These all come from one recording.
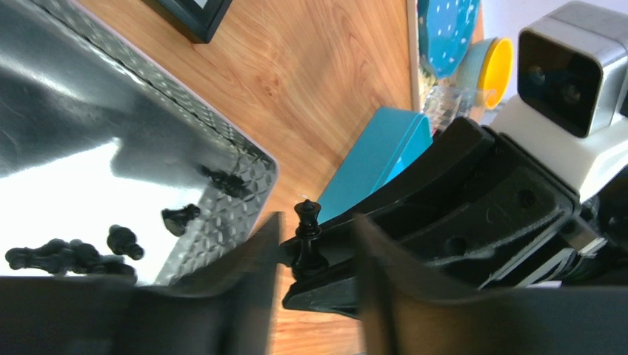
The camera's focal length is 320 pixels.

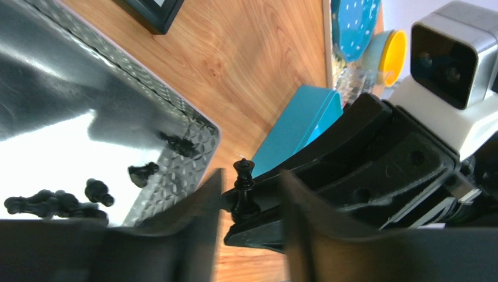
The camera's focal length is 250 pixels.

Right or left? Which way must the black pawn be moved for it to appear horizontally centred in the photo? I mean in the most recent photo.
Right
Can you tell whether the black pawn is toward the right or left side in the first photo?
Left
